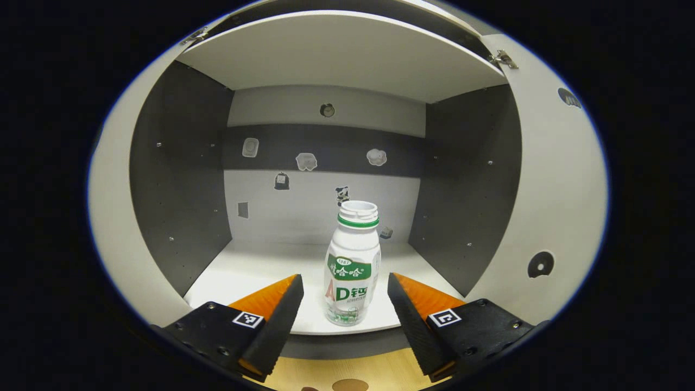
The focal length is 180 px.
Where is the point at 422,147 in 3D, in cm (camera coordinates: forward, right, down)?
(40.6, 19.9, -15.1)

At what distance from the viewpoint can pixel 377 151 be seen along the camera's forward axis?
0.39m

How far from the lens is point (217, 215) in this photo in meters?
0.32

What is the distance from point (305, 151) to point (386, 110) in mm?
228

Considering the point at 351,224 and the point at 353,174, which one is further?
the point at 353,174

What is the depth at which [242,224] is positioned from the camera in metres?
0.38

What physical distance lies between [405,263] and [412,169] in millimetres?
264

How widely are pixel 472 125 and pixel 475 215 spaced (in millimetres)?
185

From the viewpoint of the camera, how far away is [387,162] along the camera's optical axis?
1.323 feet

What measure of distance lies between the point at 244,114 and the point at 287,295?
0.42 meters

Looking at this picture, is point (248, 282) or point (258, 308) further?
point (248, 282)

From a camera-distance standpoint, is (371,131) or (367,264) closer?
(367,264)

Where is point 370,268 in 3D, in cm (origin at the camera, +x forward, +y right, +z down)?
(15.3, 2.3, 7.7)

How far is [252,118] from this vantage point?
0.32 meters

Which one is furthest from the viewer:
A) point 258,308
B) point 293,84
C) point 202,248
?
point 293,84

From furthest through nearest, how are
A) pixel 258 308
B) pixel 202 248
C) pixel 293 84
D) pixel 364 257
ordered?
pixel 293 84
pixel 202 248
pixel 364 257
pixel 258 308

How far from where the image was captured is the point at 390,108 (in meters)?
0.37

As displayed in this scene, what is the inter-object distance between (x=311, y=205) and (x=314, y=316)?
0.897 ft

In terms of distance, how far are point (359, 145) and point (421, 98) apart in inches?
8.79

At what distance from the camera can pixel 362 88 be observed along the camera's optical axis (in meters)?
0.34

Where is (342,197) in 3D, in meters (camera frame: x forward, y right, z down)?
(0.408, -0.009, -0.002)

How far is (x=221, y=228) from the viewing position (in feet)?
1.10

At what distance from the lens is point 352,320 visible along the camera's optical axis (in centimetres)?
17.9
